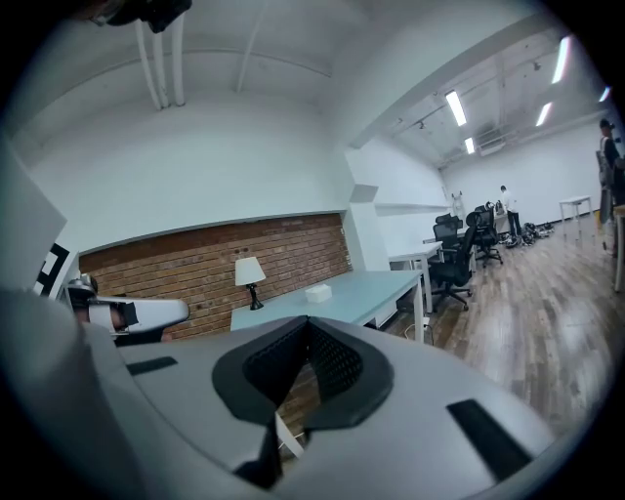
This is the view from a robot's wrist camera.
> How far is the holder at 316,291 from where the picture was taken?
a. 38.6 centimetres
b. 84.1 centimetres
b. 84.1 centimetres
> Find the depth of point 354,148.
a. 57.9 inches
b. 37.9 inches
a. 57.9 inches
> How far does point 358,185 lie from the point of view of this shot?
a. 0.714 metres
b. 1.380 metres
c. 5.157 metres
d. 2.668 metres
b. 1.380 metres
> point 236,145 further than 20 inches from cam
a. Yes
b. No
a. Yes
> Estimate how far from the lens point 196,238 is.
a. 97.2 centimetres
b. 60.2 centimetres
a. 97.2 centimetres
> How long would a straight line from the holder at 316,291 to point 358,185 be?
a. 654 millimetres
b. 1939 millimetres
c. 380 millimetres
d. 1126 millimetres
d. 1126 millimetres
